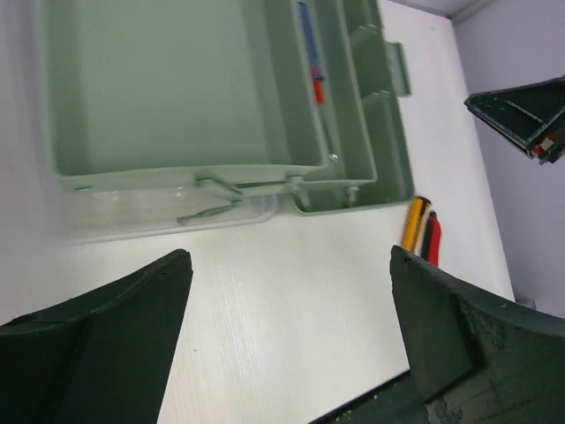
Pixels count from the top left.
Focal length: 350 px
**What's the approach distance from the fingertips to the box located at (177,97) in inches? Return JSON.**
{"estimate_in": 5.4}

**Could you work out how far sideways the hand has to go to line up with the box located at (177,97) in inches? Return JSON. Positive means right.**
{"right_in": -3.2}

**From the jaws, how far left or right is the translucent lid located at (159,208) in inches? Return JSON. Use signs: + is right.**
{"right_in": -6.1}

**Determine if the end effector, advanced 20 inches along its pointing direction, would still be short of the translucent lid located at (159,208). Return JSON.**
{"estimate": false}

